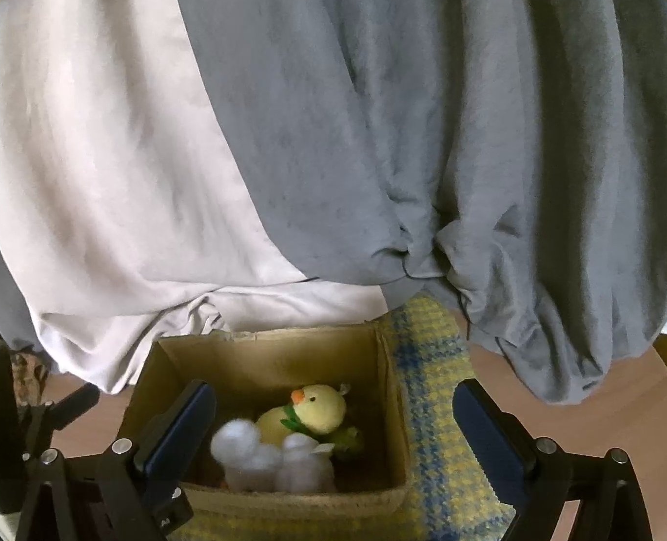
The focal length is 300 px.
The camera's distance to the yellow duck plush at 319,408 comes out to 26.9 cm.
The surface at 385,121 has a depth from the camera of 29.0 cm.
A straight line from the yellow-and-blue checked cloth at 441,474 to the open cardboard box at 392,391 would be 15.4 cm long.
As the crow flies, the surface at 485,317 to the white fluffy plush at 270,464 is 35.6 cm.
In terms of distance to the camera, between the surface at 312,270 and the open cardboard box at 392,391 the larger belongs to the surface at 312,270.
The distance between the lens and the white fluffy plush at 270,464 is 19.2 cm.
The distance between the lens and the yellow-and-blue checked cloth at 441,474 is 25.9 cm.
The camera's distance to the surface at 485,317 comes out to 40.3 cm.
